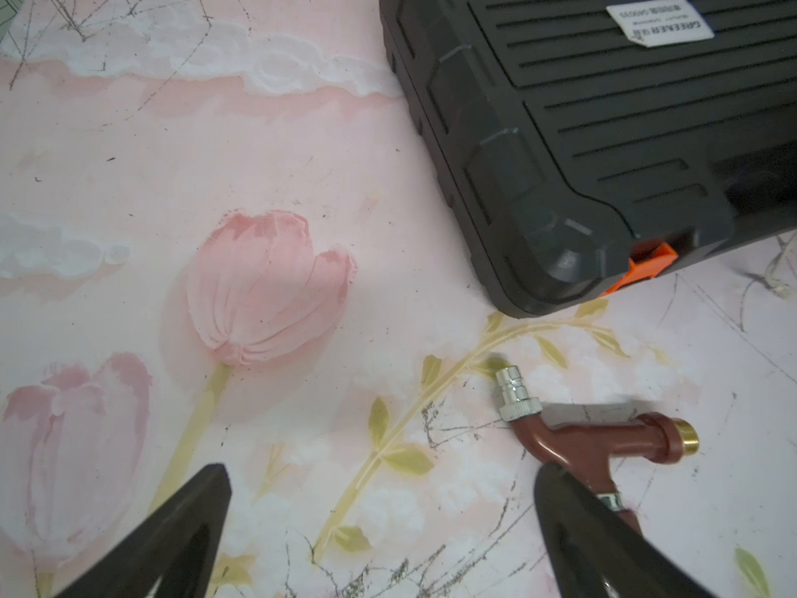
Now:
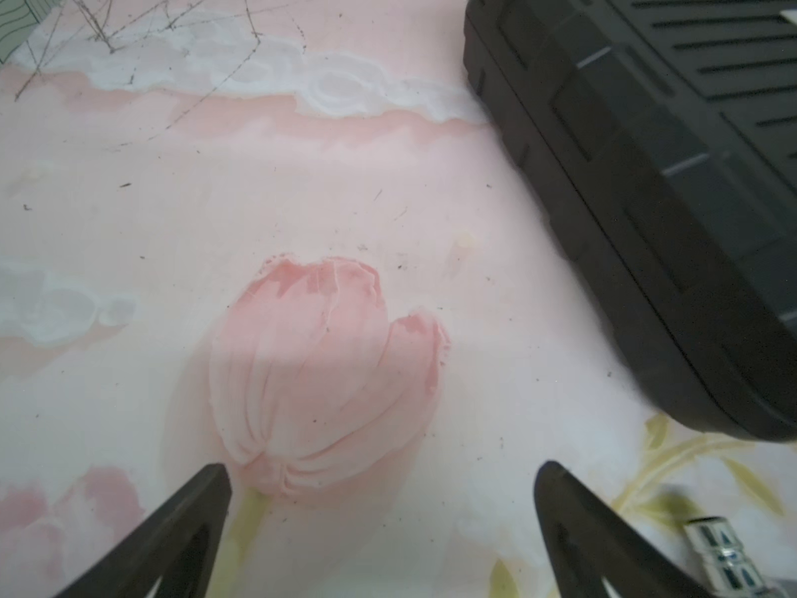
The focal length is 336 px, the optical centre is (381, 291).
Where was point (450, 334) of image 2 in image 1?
[358, 262]
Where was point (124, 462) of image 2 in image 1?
[135, 349]
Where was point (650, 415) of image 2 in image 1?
[491, 311]
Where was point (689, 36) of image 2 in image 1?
[523, 34]
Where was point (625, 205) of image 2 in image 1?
[464, 166]
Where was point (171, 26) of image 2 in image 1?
[132, 12]
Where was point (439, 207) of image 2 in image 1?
[357, 169]
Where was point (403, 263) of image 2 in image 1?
[327, 212]
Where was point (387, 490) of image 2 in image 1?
[309, 360]
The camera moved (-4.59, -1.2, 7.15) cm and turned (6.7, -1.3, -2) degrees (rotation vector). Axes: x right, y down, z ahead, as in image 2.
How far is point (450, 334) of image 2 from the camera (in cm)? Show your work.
In image 1: (358, 262)
Lens distortion: small
Corrected for the turn = (358, 262) rotated by (-6.7, 1.3, 2) degrees = (366, 301)
Shift in x = 366 − 450 = -84 px
Pixels from centre = 366 − 381 = -15 px
Depth = (focal length × move right − pixels from centre × move ahead) / shift = (336 × (-4.59) − (-15) × 7.15) / (-84) = (-1542.24 − (-107.25)) / (-84) = -1434.99 / (-84) = 17.1 cm
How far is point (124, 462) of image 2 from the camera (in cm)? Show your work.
In image 1: (135, 349)
Lens distortion: small, but non-square pixels can throw off triangulation
Depth ≈ 13.7 cm
